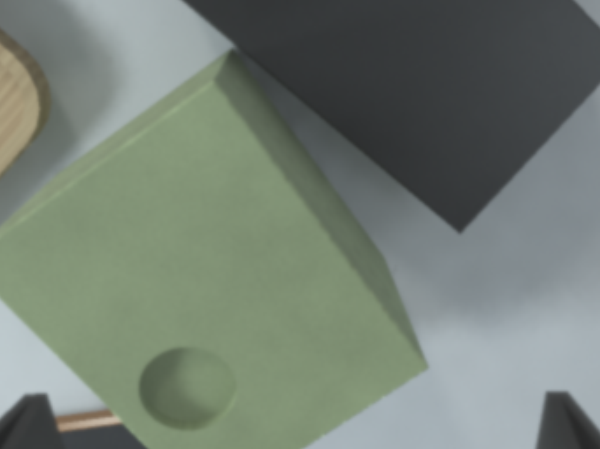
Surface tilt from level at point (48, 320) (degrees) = 0
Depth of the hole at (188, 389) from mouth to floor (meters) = 0.004
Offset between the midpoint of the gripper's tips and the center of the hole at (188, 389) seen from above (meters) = 0.032
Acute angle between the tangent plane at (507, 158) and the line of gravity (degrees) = 90
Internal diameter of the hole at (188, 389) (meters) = 0.022
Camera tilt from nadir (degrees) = 19
